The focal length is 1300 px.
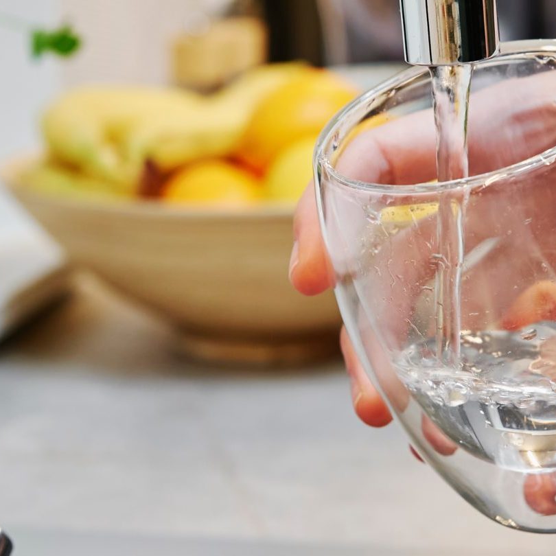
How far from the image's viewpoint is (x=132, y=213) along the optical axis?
81cm

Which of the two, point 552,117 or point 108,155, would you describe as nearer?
point 552,117

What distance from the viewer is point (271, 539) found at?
0.58 metres

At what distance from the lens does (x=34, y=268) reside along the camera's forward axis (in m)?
1.03

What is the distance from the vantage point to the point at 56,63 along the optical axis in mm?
1182

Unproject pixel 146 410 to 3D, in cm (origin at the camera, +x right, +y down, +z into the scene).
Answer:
(-8, 8, 80)

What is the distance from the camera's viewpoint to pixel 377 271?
13.5 inches

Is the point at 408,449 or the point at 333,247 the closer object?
the point at 333,247

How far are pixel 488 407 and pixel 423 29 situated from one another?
103mm

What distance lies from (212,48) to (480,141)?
1516 mm

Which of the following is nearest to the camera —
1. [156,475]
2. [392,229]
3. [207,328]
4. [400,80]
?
[392,229]

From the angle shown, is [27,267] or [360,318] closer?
[360,318]

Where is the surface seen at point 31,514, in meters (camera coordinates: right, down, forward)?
(-0.12, 0.11, 0.65)

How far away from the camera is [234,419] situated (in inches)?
30.9

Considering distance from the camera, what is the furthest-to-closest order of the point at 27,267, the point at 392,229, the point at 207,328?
the point at 27,267 → the point at 207,328 → the point at 392,229

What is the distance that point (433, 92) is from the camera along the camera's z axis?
13.5 inches

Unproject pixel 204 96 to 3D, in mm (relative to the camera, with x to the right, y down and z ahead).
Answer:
(-103, -255, 1822)

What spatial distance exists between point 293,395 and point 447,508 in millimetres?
196

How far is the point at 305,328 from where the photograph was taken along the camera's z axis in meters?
0.86

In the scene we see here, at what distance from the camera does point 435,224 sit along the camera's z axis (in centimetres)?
33

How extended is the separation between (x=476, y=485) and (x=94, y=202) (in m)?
0.50

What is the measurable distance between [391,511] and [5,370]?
1.10 ft

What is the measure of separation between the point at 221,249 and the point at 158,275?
0.05 meters
